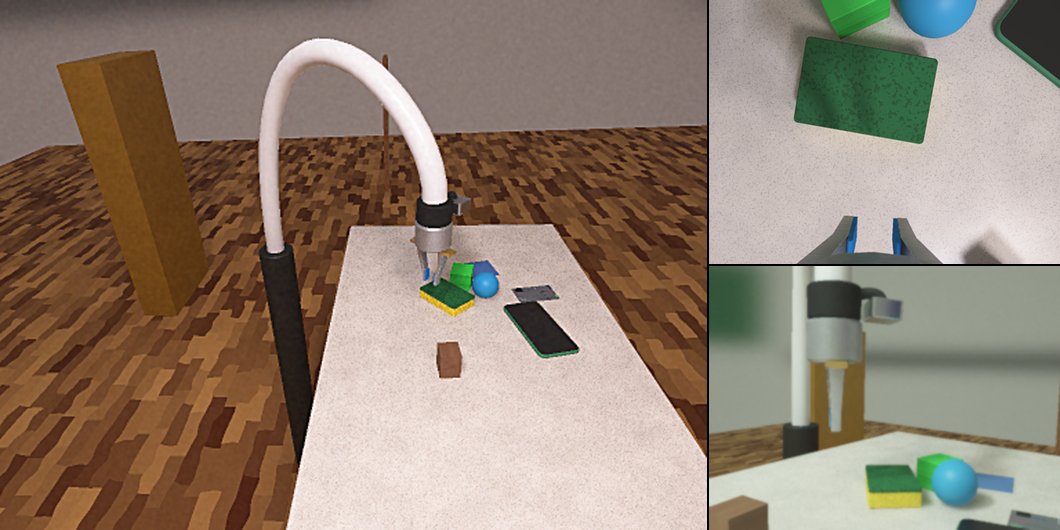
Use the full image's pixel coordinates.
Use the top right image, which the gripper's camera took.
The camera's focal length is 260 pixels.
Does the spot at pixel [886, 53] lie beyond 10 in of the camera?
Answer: No
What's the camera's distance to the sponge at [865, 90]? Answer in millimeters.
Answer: Roughly 196 mm
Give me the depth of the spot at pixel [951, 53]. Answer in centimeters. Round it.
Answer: Roughly 22 cm
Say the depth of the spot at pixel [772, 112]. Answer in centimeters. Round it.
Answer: Roughly 22 cm
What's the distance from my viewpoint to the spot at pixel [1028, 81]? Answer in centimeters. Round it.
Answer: Roughly 22 cm
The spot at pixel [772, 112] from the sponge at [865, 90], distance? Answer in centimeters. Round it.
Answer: Roughly 9 cm
